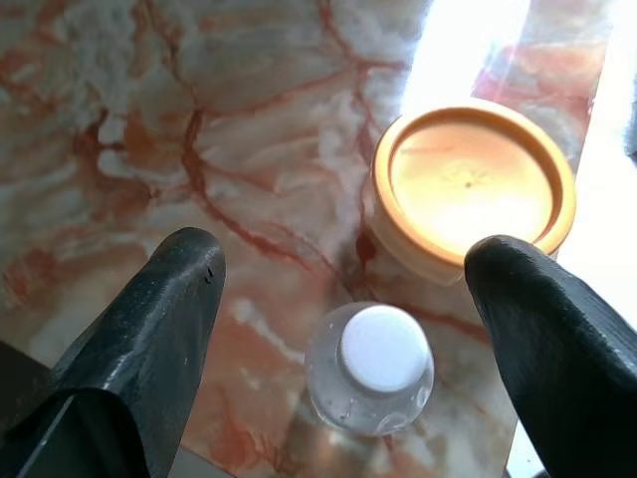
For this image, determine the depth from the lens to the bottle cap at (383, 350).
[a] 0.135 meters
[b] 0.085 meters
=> a
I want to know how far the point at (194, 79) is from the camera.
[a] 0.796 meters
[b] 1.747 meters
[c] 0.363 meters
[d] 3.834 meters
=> c
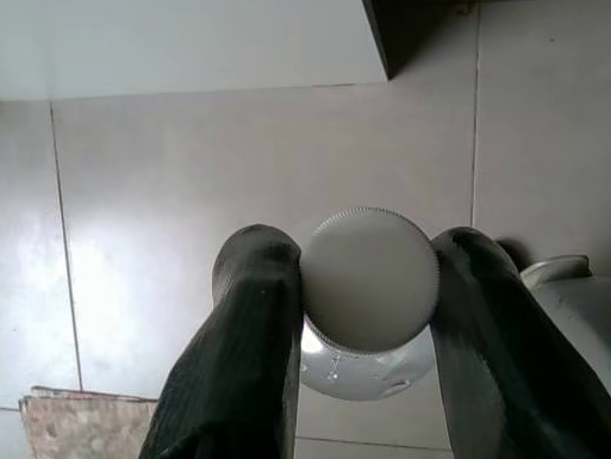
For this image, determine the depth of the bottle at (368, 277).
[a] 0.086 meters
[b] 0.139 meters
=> a
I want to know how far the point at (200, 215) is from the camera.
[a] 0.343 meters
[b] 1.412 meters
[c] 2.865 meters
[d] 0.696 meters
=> d
